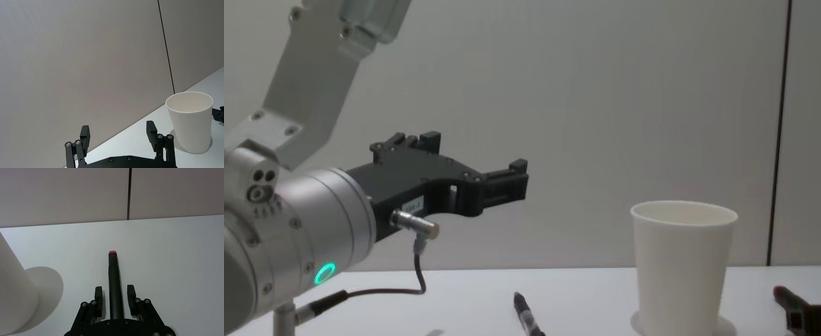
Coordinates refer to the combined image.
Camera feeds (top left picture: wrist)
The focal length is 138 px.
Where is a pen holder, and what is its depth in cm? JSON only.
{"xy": [191, 120], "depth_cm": 24.2}
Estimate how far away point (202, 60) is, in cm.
57.4
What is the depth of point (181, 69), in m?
0.52
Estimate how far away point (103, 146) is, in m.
0.38
